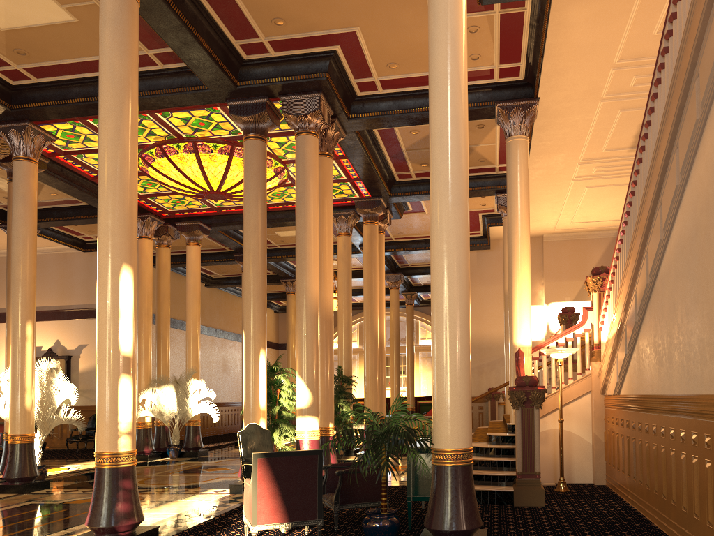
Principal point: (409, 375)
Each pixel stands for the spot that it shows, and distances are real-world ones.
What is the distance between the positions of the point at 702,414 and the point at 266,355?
632 cm

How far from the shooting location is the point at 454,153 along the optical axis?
5.27m

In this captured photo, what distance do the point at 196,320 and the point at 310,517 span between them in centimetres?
1106

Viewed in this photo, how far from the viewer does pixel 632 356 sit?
7265 mm

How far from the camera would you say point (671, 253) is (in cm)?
561

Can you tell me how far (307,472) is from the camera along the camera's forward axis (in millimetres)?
5531

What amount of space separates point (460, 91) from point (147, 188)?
10560 mm

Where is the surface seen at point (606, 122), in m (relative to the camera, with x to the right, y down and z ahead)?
(3.64, -4.64, 11.11)

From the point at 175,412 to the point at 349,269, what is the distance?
549cm

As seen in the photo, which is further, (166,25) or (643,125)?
(166,25)

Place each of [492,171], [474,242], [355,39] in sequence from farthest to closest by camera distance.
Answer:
[474,242], [492,171], [355,39]

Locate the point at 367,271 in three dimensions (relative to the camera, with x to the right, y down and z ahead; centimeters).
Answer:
(-87, -238, 1378)

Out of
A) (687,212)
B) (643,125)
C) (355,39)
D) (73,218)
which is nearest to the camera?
(687,212)

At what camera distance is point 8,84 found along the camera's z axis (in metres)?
9.06

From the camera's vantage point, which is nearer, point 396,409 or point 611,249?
point 396,409

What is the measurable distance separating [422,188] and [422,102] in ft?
12.9

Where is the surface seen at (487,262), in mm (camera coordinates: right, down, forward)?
(2595, -3610, 19323)

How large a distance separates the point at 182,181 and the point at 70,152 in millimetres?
2064

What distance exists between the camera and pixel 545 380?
9.37 metres

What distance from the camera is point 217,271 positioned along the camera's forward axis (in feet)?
73.8

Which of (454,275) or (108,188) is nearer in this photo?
(454,275)

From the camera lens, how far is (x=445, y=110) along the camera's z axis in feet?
17.3

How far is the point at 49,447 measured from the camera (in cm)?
1877
